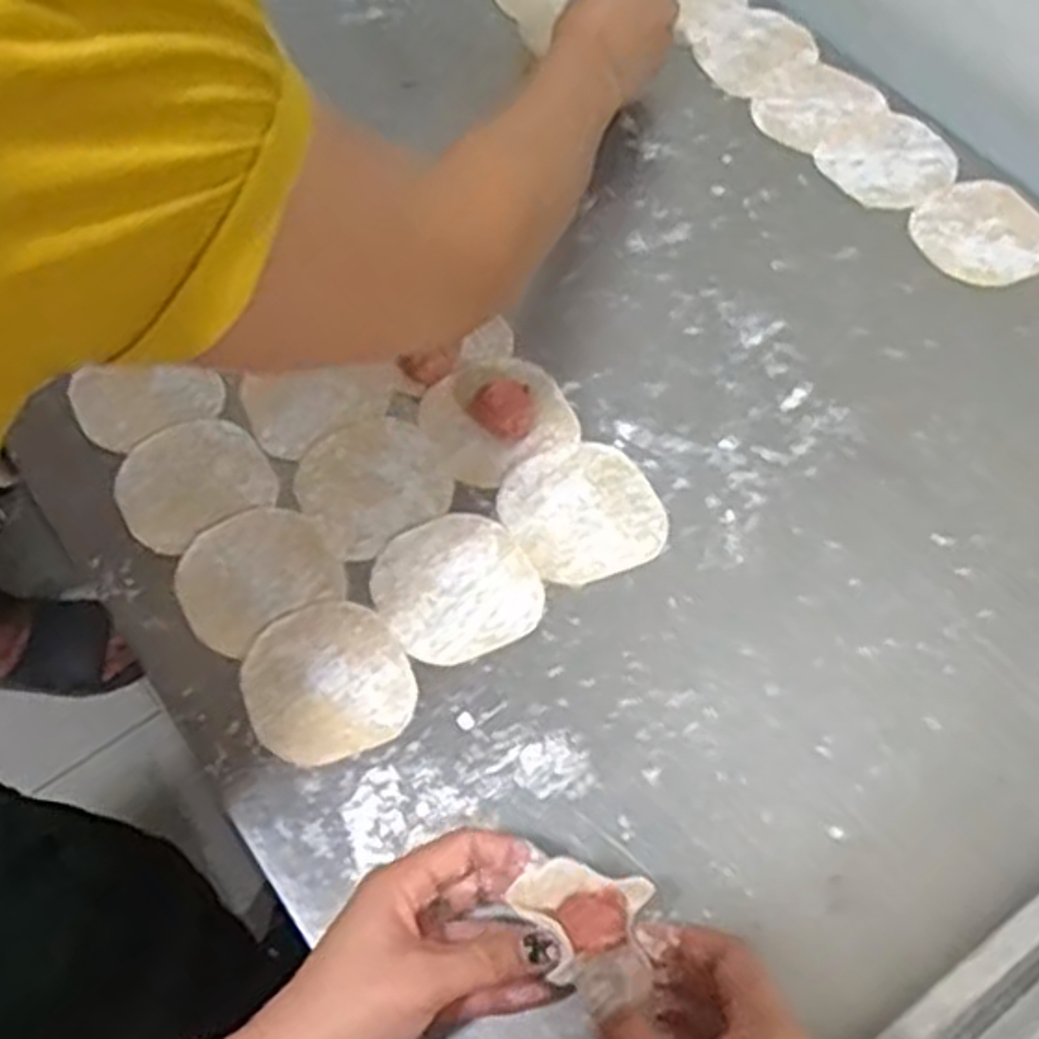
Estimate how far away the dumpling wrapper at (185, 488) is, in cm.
63.1
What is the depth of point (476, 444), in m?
0.637
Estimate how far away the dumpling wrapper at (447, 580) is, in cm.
59.8
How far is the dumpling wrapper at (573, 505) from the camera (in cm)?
62.1
